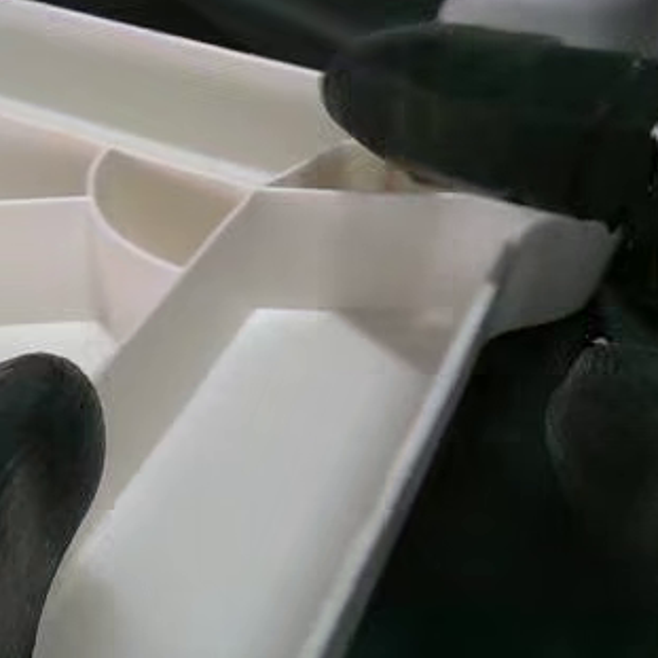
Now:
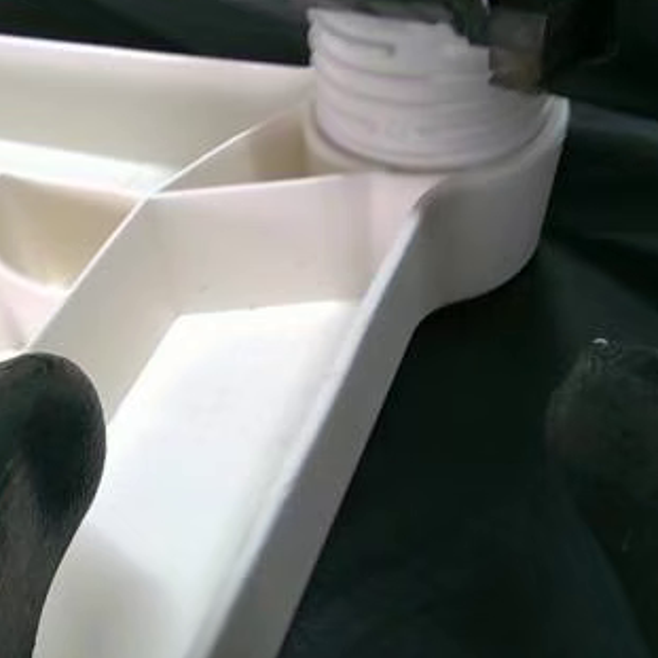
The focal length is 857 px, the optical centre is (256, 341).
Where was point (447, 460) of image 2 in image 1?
[498, 481]
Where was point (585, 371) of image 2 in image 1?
on the gripper
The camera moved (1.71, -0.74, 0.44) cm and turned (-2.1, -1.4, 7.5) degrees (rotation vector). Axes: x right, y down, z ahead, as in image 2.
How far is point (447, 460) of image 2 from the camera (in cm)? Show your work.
In image 1: (498, 481)
Lens distortion: small
Without the rotation = (498, 481) rotated by (2.1, 1.4, -7.5) degrees = (534, 416)
Disparity in x = 534 - 447 = 87 px
Pixels from centre = 534 - 256 = 278 px
Depth = (focal length * move right - pixels from centre * move ahead) / disparity = (857 * 1.71 - 278 * 0.44) / 87 = (1465.47 - 122.32) / 87 = 1343.15 / 87 = 15.4 cm
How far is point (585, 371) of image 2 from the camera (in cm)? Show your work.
In image 1: it moves with the camera, so can't triangulate
Depth by eye: about 9.6 cm
